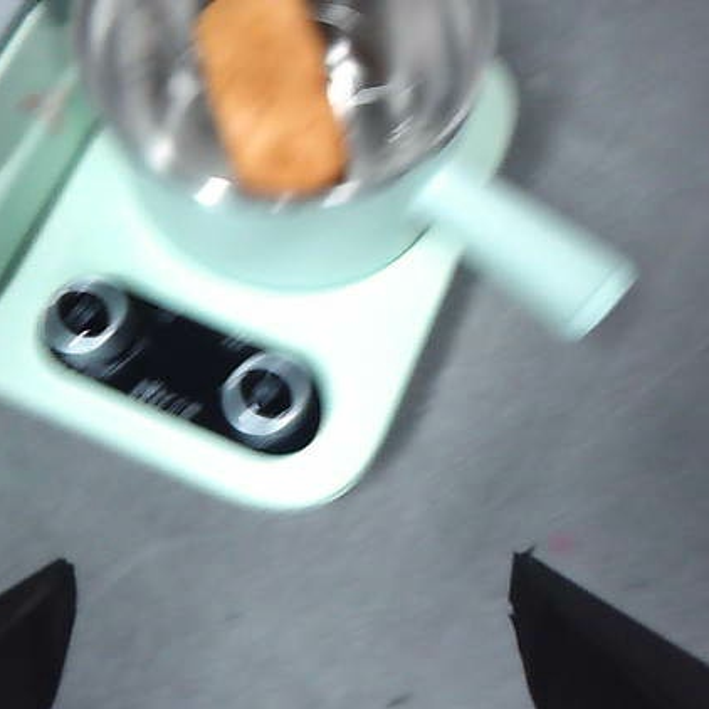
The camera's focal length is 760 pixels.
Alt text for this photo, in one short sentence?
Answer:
A blurry top-down view of a mint-green appliance with a pot holding an orange-brown item.
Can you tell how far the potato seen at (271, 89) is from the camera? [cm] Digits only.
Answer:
27.9
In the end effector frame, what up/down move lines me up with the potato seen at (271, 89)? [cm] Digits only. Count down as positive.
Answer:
-7.8
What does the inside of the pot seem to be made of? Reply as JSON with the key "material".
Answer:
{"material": "shiny metal"}
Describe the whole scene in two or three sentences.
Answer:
A mint-green appliance with two silver-rimmed knobs on a black panel sits on a grey surface. On top is a pot with a pale green handle, holding an oblong orange-brown item. Two dark gripper jaws show at the bottom corners, and the image is blurred by motion.
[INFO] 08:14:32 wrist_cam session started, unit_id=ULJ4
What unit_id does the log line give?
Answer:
ULJ4
